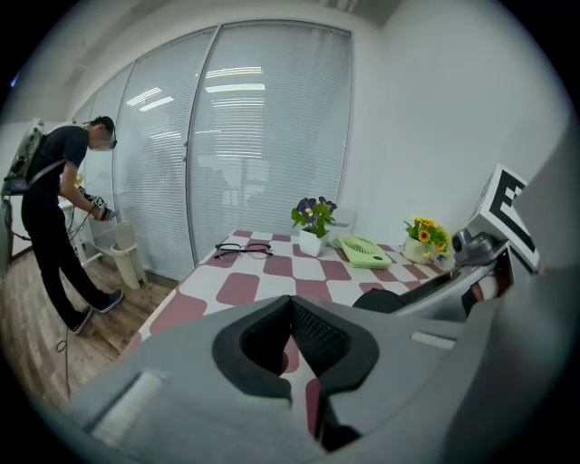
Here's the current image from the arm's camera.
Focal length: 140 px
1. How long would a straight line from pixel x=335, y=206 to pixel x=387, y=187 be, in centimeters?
72.3 cm.
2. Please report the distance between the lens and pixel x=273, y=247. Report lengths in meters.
0.381 m.
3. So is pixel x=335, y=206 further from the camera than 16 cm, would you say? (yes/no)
Yes.
